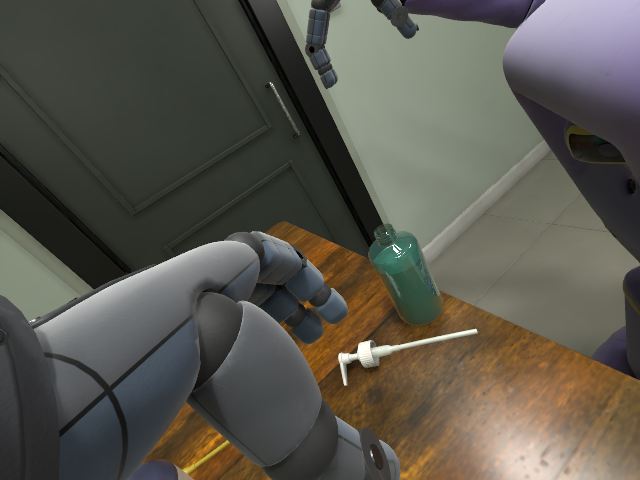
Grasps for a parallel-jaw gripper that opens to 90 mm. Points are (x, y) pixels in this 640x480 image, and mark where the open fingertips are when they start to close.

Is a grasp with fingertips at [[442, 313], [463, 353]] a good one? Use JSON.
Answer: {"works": false, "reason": "off_balance"}

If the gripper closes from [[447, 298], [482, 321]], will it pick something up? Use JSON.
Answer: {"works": false, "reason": "misses"}

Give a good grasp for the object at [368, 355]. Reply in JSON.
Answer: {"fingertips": [[377, 376], [381, 343]]}

